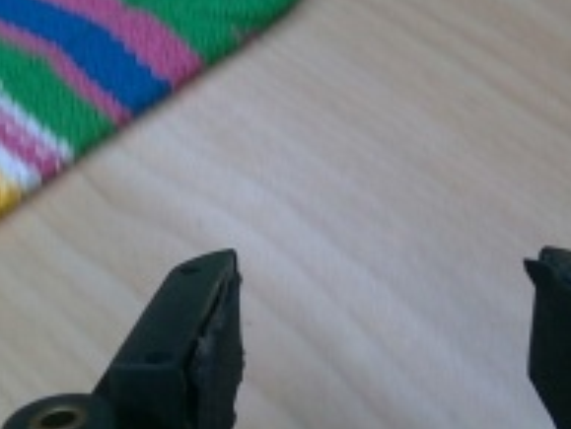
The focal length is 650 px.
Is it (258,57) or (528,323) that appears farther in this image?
(258,57)

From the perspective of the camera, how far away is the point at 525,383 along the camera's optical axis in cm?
15.2

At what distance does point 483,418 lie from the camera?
5.82 inches

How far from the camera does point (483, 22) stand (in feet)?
0.70

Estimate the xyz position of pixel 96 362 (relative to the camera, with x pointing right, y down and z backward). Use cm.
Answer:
(-4.6, 3.6, -15.8)

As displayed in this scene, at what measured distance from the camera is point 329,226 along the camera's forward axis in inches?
6.87

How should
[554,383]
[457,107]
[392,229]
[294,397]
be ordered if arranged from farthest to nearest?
[457,107] → [392,229] → [294,397] → [554,383]

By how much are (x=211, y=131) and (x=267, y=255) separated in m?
0.04

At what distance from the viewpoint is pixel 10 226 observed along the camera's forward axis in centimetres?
17.8

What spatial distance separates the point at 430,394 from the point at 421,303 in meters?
0.02

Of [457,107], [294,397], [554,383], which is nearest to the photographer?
[554,383]

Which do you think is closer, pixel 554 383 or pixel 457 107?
pixel 554 383

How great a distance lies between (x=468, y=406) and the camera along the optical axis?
0.15 metres

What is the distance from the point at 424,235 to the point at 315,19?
86 millimetres

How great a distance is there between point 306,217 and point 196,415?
10.7 cm

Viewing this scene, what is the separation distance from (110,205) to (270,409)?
72 millimetres

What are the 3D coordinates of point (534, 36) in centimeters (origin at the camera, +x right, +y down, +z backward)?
(8.2, -5.8, -20.9)

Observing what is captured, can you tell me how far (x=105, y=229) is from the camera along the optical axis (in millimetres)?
176

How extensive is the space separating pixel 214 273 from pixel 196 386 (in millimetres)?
24

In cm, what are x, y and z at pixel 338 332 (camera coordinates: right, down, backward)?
(1.4, 3.0, -16.0)

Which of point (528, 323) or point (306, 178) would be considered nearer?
point (528, 323)

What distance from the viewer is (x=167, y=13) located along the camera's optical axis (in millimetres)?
208

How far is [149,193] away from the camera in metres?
0.18
